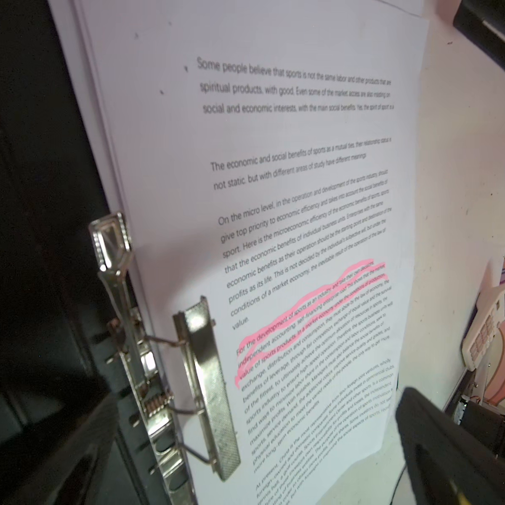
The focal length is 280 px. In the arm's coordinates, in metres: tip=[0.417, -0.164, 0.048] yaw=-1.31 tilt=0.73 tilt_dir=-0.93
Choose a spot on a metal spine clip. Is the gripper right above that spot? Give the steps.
Metal spine clip: at (200, 384)
Spot straight below the gripper: (230, 394)
Offset right in the picture ≈ -0.011 m
Offset up in the picture ≈ 0.009 m
Picture right, in the arm's axes = (cos(yaw), sin(yaw)) = (cos(-1.31), sin(-1.31)) = (0.258, -0.966)
Picture up, in the arm's axes = (-sin(yaw), cos(yaw)) = (0.966, 0.258)
Move = offset right × picture right + offset up × picture up = -0.011 × (0.258, -0.966) + 0.009 × (0.966, 0.258) = (0.006, 0.013) m
New position = tip + move = (0.417, -0.164) + (0.006, 0.013) = (0.423, -0.151) m
Distance to move = √(0.006² + 0.013²) = 0.014 m
Lined up (within 0.02 m)? 0.014 < 0.02, so yes
